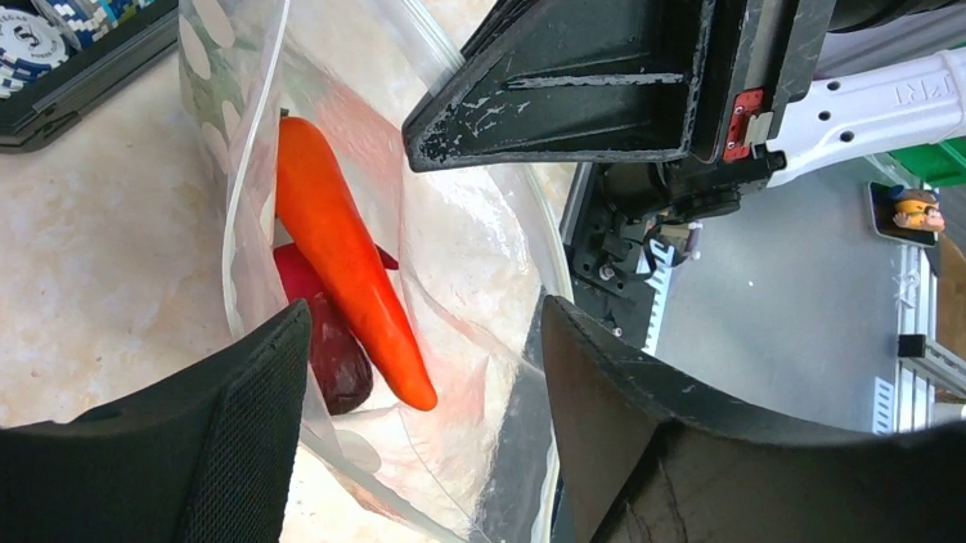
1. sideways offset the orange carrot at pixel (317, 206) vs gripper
left 6.0 centimetres
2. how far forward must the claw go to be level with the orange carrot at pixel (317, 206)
12.1 centimetres
